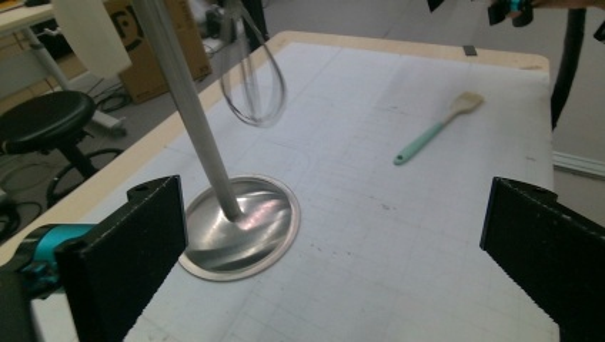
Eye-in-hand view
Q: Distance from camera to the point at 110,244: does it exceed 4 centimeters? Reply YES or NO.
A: YES
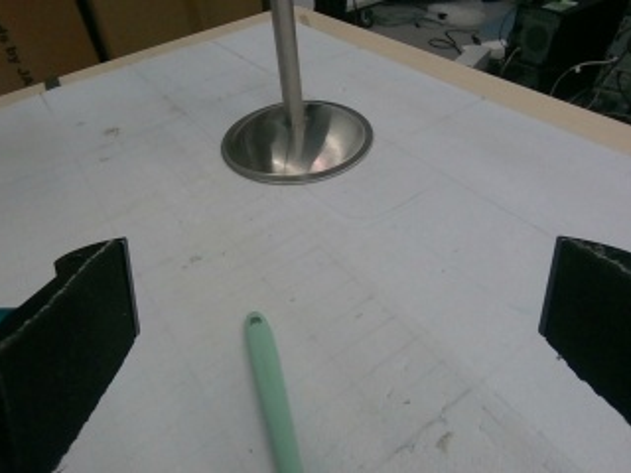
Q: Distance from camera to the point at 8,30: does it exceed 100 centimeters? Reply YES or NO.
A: YES
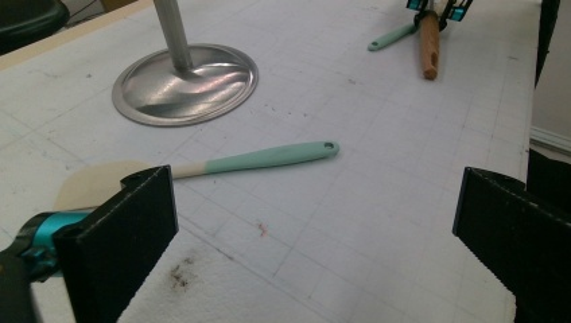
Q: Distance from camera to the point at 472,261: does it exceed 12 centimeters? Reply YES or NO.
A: YES
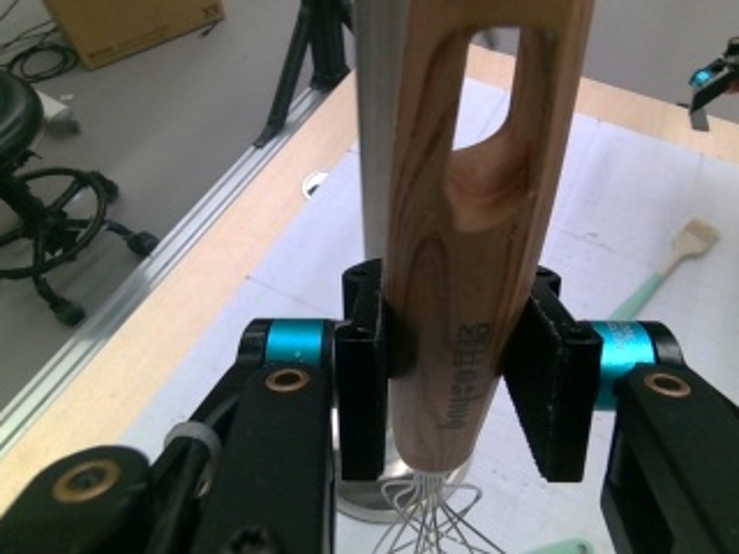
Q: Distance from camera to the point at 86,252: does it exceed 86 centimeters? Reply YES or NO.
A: YES
